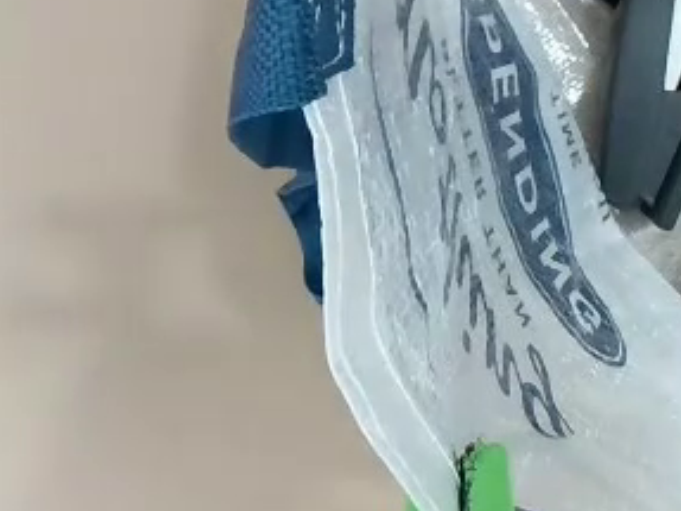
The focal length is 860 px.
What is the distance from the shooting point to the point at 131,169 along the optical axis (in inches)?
13.30

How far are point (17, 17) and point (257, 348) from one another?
0.553 ft

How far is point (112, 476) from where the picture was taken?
1.132 feet

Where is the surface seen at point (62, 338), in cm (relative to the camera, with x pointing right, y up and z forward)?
(-11.5, -3.3, 34.1)

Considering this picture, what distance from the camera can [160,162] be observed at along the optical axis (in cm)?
33.8

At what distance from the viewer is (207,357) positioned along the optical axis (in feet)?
1.127

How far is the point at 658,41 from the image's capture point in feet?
1.014

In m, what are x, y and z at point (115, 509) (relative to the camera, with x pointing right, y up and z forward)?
(-0.098, -0.105, 0.346)

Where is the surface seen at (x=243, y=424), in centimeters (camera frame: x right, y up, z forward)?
(-4.1, -6.8, 34.6)

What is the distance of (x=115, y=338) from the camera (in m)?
0.342

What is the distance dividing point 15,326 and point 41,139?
76 mm

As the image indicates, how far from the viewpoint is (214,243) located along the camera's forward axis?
0.341 metres

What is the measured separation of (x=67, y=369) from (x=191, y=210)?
8.3cm

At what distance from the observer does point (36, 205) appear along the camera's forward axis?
337 millimetres

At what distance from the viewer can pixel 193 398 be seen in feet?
1.129
